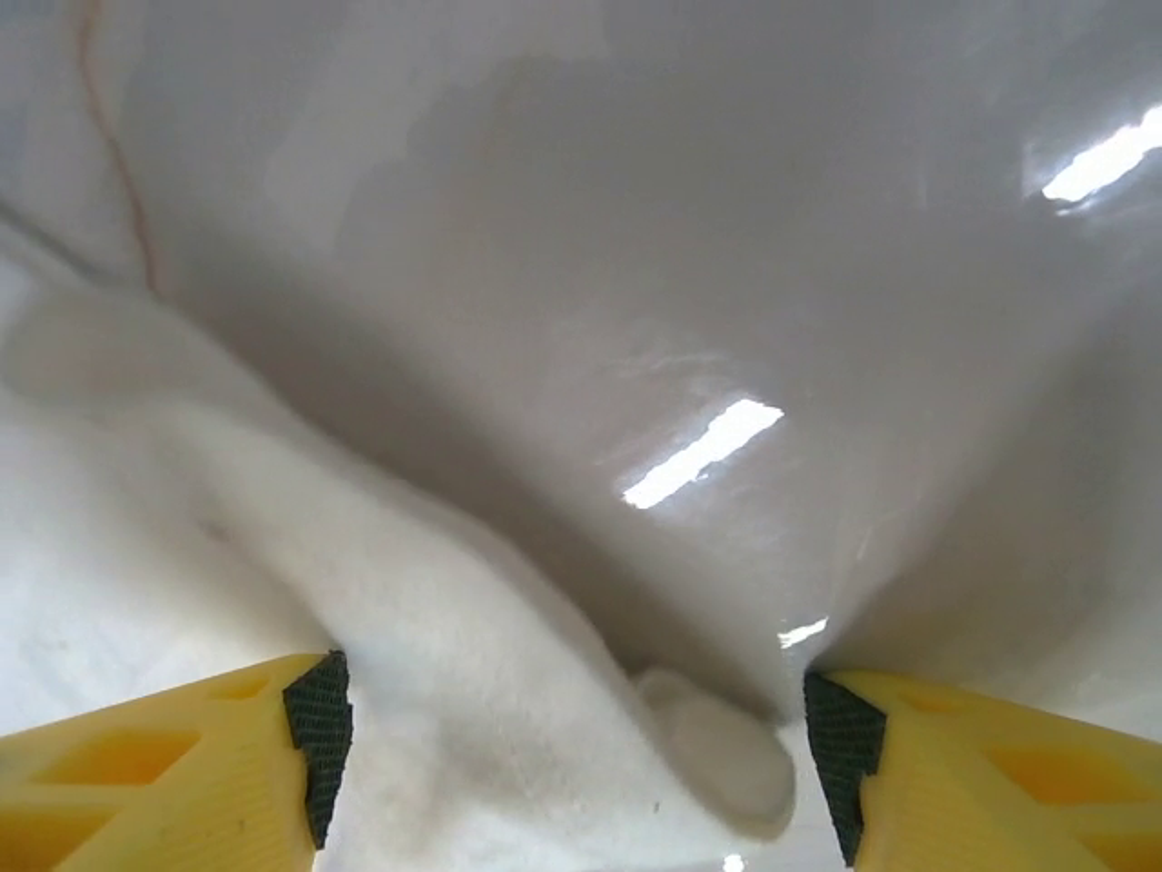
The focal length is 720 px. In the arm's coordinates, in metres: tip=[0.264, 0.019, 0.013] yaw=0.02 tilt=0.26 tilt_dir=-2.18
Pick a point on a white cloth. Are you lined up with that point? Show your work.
White cloth: at (191, 536)
Spot straight below the gripper: (587, 691)
Offset right in the picture: about -0.051 m
Offset up in the picture: about 0.020 m
Picture right, in the arm's axes = (cos(yaw), sin(yaw)) = (cos(0.02), sin(0.02)) = (1.000, 0.020)
Picture up, in the arm's axes = (-sin(yaw), cos(yaw)) = (-0.020, 1.000)
Move = offset right * picture right + offset up * picture up = -0.051 * (1.000, 0.020) + 0.020 * (-0.020, 1.000) = (-0.051, 0.019) m
New position = tip + move = (0.264, 0.019) + (-0.051, 0.019) = (0.213, 0.038) m
Length of the move = sqrt((-0.051)^2 + 0.019^2) = 0.054 m
Lined up (within 0.02 m)? 0.054 >= 0.02, so no
